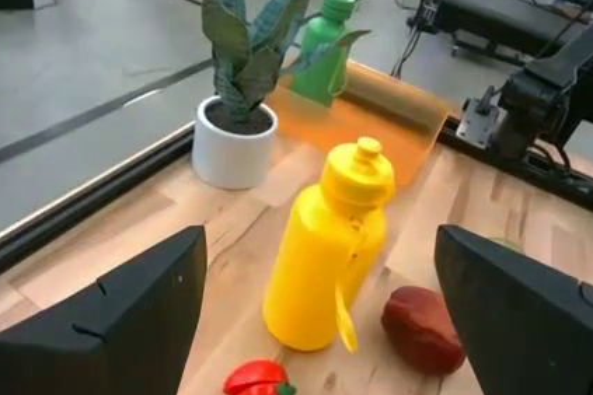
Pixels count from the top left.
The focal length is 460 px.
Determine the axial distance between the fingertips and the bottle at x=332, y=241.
0.175 meters.
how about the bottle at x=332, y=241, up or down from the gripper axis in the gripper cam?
Down.
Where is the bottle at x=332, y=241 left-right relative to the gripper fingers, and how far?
Right by 0.023 meters.
